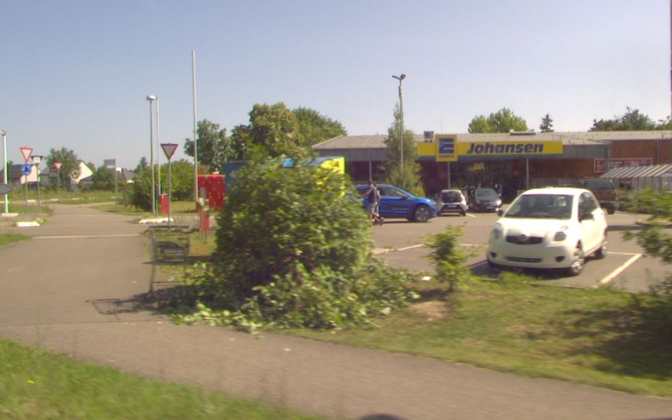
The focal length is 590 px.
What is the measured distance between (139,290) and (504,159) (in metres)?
40.9

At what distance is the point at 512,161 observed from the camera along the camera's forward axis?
172 feet

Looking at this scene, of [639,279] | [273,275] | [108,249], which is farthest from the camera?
[108,249]

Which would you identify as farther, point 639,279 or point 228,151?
point 228,151

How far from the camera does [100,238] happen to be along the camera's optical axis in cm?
1897

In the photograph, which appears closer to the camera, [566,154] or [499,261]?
[499,261]

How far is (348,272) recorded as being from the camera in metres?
8.94

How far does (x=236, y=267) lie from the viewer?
9.35 meters

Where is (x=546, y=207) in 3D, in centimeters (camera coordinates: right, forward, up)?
(426, 1156, 4)

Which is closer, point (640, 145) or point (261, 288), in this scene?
point (261, 288)

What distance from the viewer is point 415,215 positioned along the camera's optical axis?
25.2 metres

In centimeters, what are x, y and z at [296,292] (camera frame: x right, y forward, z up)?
(-52, 798, -106)

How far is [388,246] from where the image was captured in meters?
14.9

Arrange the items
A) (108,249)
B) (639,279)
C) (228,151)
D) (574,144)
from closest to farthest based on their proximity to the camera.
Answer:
1. (639,279)
2. (108,249)
3. (574,144)
4. (228,151)

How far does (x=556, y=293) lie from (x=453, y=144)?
38.9 m

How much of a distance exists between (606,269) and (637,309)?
3.91 m

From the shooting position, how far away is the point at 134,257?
47.2 ft

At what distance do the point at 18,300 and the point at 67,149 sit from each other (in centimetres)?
7565

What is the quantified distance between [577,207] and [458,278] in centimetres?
326

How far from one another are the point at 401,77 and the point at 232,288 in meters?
28.7

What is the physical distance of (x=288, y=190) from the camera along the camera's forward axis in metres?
8.63

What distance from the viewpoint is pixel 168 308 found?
8.69 meters

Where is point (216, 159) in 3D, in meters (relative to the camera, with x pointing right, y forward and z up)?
(-14.06, 71.97, 5.88)
